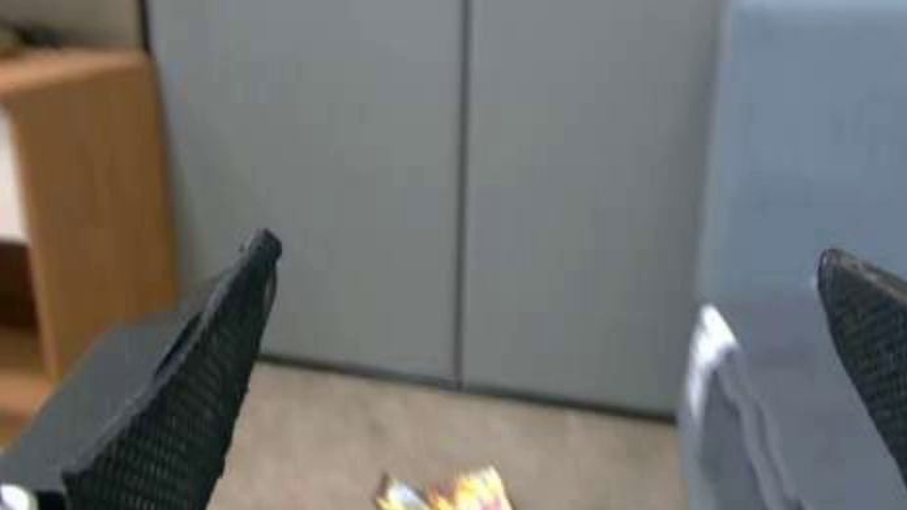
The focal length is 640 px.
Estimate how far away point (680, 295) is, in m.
1.081
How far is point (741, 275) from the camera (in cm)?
85.9
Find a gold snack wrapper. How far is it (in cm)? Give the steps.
Location: (473, 500)
Edge pixels: (375, 501), (506, 495)
Size in the image = sqrt((506 - 375)^2 + (501 - 495)^2) = 131 px
Physical size: about 18.7 cm
Depth = focal length * physical size / size in the image = 640 * 18.7 / 131 = 91.4 cm
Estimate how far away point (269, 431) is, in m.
1.063
